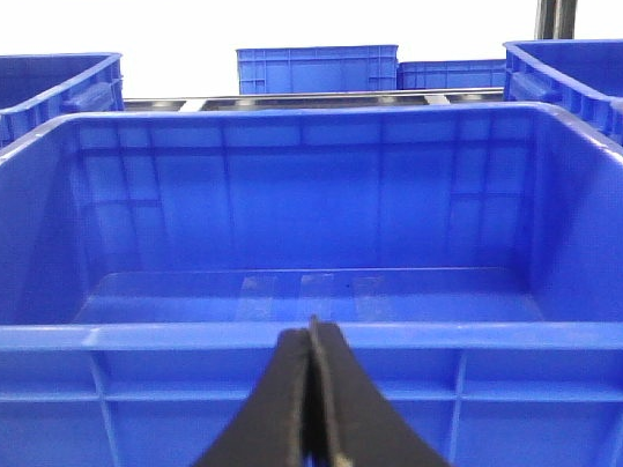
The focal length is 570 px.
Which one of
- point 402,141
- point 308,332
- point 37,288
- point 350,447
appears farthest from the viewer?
point 402,141

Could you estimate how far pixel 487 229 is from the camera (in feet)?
1.746

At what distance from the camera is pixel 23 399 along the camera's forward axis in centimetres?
22.2

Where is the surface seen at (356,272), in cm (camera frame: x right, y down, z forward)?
(4.3, 3.7, 55.0)

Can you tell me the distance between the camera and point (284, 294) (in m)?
0.522

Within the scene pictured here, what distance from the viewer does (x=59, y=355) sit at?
8.44 inches

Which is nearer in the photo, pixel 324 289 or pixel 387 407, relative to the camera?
pixel 387 407

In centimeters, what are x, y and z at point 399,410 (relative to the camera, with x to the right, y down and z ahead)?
(3.4, 6.9, 22.8)

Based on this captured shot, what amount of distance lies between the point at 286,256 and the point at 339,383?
460mm

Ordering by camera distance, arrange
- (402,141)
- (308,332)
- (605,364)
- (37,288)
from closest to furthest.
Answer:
(308,332)
(605,364)
(37,288)
(402,141)

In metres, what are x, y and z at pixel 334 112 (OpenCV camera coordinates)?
(0.020, -0.104, 0.487)

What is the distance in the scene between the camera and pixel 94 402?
0.743ft

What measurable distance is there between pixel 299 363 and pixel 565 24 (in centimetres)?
201.0

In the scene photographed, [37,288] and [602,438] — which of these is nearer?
[602,438]

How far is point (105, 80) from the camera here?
2.376 feet

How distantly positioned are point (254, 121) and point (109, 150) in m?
0.134

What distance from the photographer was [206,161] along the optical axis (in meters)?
0.506

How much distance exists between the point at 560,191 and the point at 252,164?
0.832 ft

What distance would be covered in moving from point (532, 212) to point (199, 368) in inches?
14.76

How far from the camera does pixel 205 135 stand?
496mm

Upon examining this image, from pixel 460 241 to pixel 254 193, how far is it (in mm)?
197

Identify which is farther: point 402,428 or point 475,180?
point 475,180

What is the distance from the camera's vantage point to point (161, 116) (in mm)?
491
